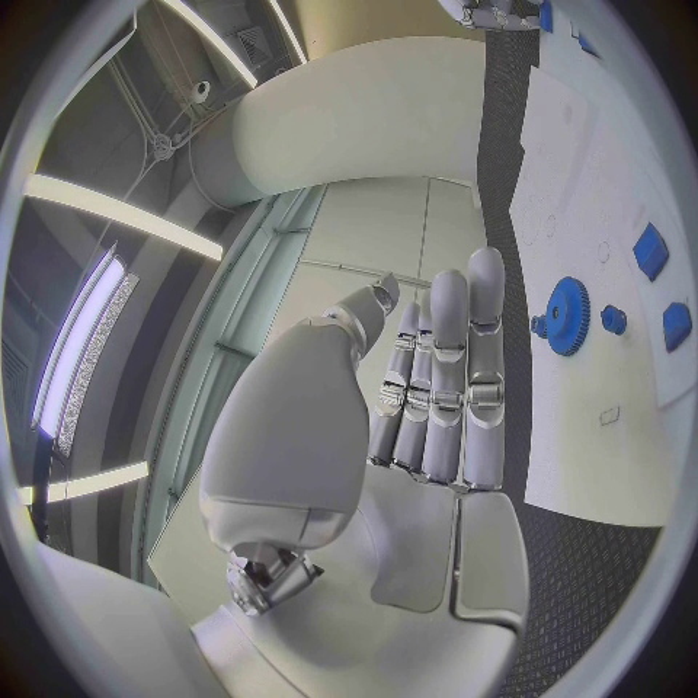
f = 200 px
(1) Which of the surface at x=215, y=326 and the surface at x=381, y=134 is at the front, depth-wise?
1. the surface at x=215, y=326
2. the surface at x=381, y=134
Solution: 2. the surface at x=381, y=134
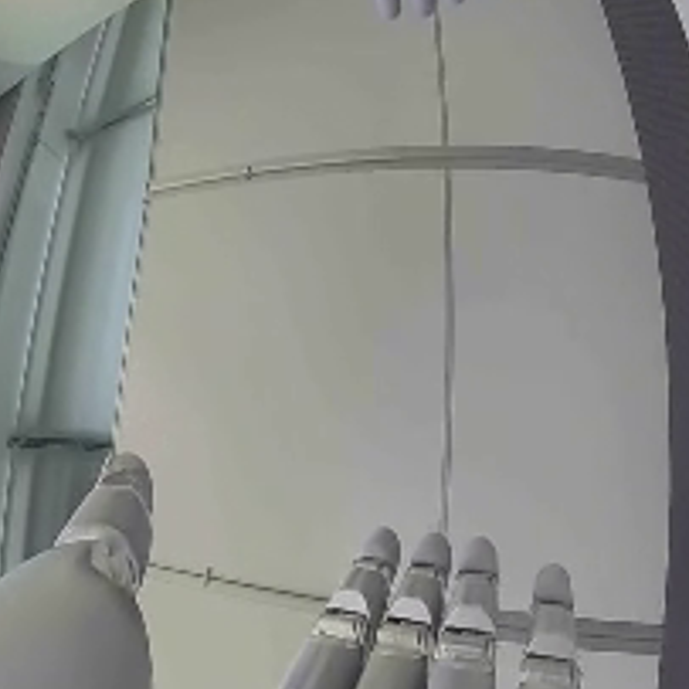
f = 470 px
(2) Which of the surface at x=62, y=181 and the surface at x=256, y=32 is at the front, depth-wise?
1. the surface at x=256, y=32
2. the surface at x=62, y=181
Solution: 1. the surface at x=256, y=32
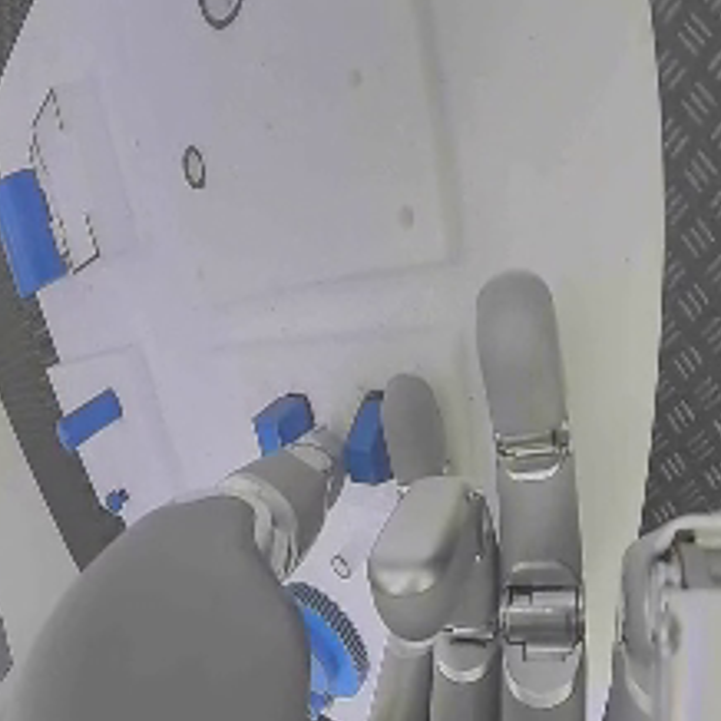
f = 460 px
(3) Which of the surface at x=167, y=289 and the surface at x=236, y=210 is at the front, depth-wise?
1. the surface at x=167, y=289
2. the surface at x=236, y=210
Solution: 2. the surface at x=236, y=210
